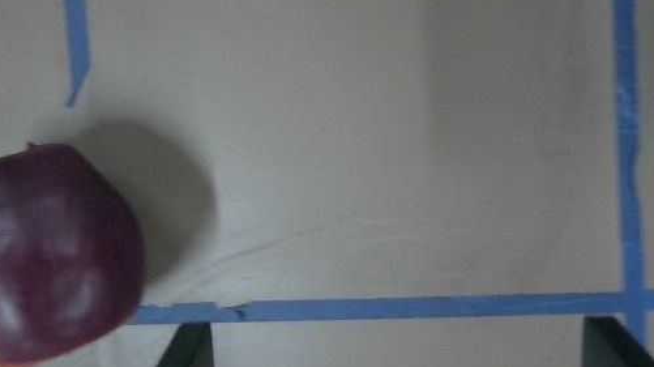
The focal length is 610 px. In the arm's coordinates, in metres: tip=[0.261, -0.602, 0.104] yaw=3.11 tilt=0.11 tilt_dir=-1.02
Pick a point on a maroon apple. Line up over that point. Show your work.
Maroon apple: pixel (39, 257)
Spot straight below the gripper: (392, 241)
Offset right in the image ~ -0.130 m
Offset up in the image ~ 0.006 m (as if seen from straight overhead; perspective puts the point's pixel below the landing spot)
Image right, in the arm's axes = (cos(yaw), sin(yaw)) = (cos(3.11), sin(3.11)) = (-1.000, 0.032)
Image up, in the arm's axes = (-sin(yaw), cos(yaw)) = (-0.032, -1.000)
Move = offset right * image right + offset up * image up = -0.130 * (-1.000, 0.032) + 0.006 * (-0.032, -1.000) = (0.130, -0.010) m
New position = tip + move = (0.261, -0.602) + (0.130, -0.010) = (0.391, -0.612) m
Length of the move = sqrt(0.130**2 + (-0.010)**2) = 0.130 m
Lined up before moving (within 0.02 m)? 0.130 >= 0.02, so no
